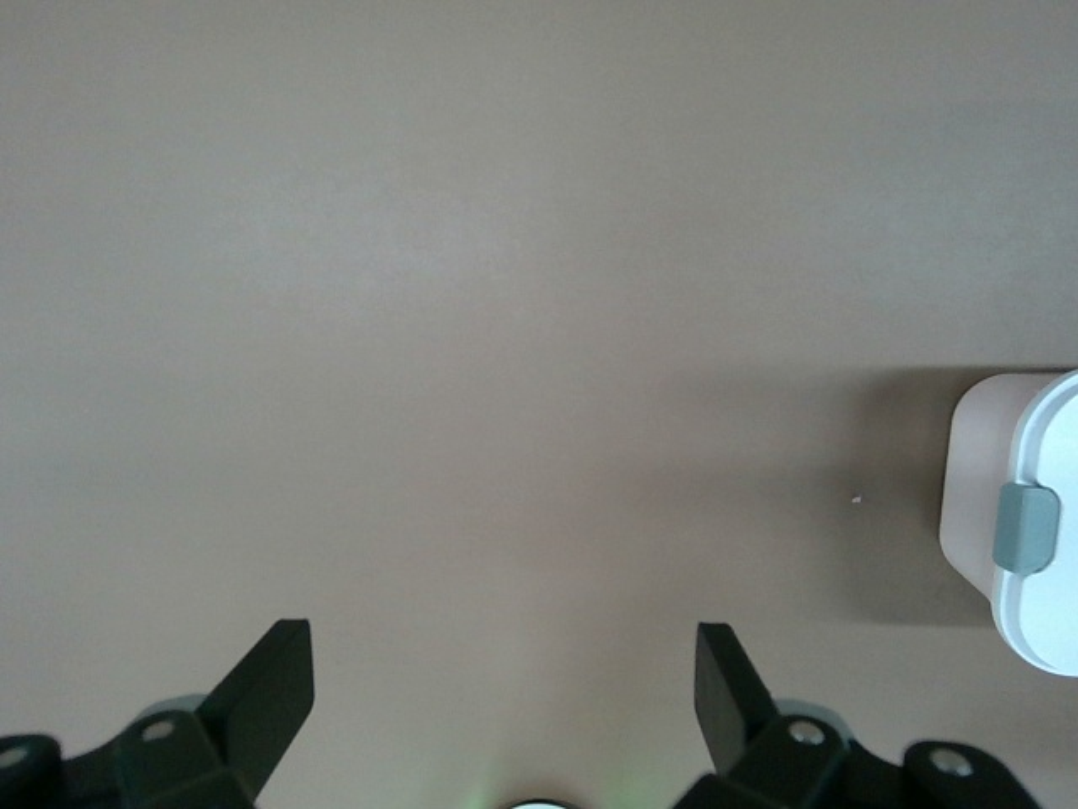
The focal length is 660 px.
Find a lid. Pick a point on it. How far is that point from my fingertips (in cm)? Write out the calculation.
Where the fingertips would meet: at (503, 658), depth ≈ 16.4 cm
Lid: at (1035, 599), depth ≈ 47.8 cm
Forward = object depth − fingertip depth = 47.8 − 16.4 = 31.4 cm
Right of the fingertips ≈ 37.3 cm
Down from the fingertips ≈ 7.6 cm
Distance = √(forward² + right² + down²) = √(31.4² + 37.3² + 7.6²) = 49.3 cm
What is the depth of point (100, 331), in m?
0.649
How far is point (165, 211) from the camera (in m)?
0.624
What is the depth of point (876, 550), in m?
0.639
